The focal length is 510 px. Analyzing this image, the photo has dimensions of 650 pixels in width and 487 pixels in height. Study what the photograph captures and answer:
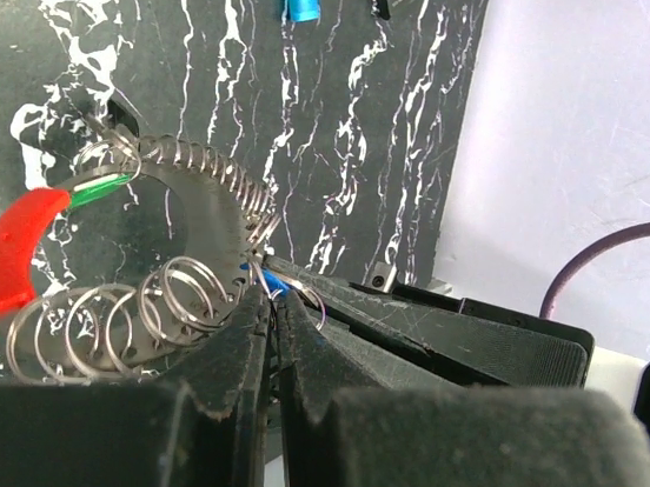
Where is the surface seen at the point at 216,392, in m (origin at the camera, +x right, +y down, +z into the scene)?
(-0.016, 0.022, 0.074)

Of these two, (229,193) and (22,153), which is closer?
(229,193)

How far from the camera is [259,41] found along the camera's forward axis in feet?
1.18

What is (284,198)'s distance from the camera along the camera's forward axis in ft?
1.41

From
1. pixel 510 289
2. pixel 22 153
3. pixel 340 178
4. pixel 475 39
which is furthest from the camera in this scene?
pixel 510 289

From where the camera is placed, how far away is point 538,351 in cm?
18.3

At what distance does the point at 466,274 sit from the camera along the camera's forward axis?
0.74 metres

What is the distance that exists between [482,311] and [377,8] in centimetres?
33.7

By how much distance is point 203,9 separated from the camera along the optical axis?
1.030 ft

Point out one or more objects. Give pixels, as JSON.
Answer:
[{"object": "keyring", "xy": [205, 226]}]

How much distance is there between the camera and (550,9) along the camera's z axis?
0.63 m

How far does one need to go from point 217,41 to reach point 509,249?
0.51 m

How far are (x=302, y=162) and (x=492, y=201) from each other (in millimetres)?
365

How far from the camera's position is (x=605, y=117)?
0.61m

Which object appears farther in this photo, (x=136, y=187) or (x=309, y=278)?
(x=136, y=187)

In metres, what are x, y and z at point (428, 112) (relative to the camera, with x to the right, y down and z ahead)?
(0.114, -0.148, 0.582)

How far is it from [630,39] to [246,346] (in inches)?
25.65

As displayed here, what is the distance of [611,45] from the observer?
1.959ft
